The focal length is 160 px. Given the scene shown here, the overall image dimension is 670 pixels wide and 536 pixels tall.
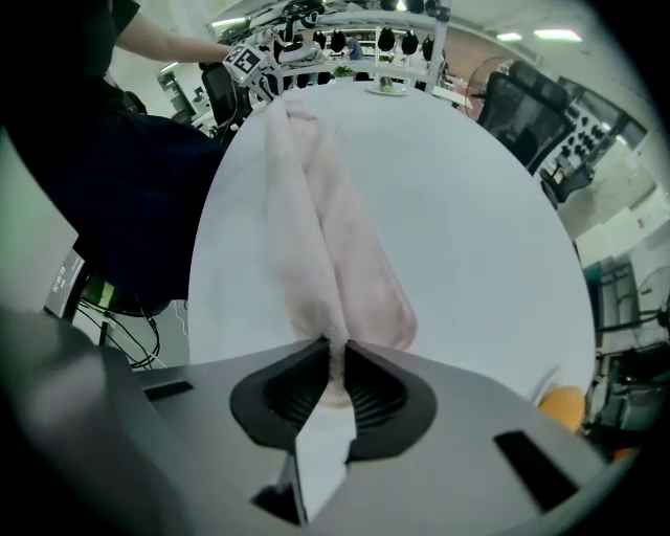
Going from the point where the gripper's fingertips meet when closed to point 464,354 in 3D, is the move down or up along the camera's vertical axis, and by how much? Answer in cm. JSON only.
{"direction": "down", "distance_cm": 2.7}

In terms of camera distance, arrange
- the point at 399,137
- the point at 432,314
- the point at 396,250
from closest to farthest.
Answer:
1. the point at 432,314
2. the point at 396,250
3. the point at 399,137

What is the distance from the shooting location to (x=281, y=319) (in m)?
0.133

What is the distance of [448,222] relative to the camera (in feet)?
0.503

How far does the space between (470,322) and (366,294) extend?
103mm

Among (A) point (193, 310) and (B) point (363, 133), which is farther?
(B) point (363, 133)

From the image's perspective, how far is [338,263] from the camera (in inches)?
5.44

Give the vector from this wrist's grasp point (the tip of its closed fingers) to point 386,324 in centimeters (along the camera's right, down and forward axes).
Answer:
(4.9, -0.3, 1.8)

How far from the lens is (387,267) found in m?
0.138

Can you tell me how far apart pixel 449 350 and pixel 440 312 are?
35mm

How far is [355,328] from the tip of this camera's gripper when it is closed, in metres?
0.029

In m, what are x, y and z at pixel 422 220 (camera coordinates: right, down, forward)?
(0.094, -0.048, 0.157)

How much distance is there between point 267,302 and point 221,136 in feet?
5.097

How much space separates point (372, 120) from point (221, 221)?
0.336 metres

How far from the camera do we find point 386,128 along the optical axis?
238 millimetres

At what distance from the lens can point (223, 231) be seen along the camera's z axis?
0.178 metres

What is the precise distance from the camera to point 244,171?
0.221 metres

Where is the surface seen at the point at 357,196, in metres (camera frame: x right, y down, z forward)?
(0.022, -0.071, 0.156)

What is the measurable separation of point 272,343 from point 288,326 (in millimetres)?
23

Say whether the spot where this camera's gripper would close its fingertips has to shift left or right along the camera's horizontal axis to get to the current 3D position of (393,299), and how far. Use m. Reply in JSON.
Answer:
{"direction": "right", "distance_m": 0.055}

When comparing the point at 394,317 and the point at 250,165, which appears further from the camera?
the point at 250,165

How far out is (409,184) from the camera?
6.98 inches

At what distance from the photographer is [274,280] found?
0.482ft

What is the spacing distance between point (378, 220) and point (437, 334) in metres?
0.123

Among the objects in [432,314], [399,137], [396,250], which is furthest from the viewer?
[399,137]

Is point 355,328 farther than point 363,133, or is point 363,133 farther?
point 363,133

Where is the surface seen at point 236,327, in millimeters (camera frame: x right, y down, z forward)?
(-98, 62, 134)
